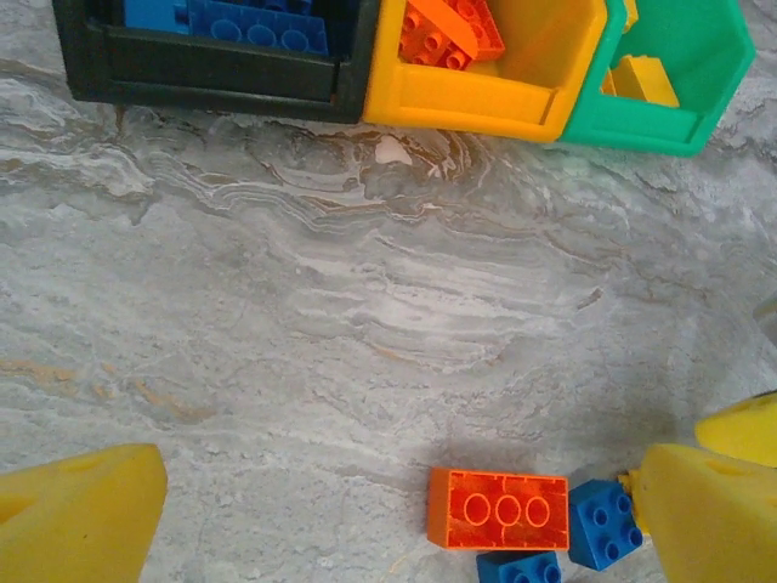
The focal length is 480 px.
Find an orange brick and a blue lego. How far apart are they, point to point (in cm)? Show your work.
Orange brick: pixel (481, 510), depth ≈ 21.0 cm
Blue lego: pixel (605, 533), depth ≈ 23.0 cm
Gap across the image ≈ 6.8 cm
Depth gap = 23.0 - 21.0 = 2.0 cm
Straight-line distance = √(gap across the image² + depth gap²) = √(6.8² + 2.0²) = 7.1 cm
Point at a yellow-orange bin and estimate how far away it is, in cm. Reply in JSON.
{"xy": [516, 96], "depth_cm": 25.2}
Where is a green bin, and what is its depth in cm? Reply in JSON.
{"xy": [699, 39], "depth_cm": 30.8}
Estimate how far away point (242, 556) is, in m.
0.188
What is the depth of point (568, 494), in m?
0.244
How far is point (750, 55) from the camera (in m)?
0.288
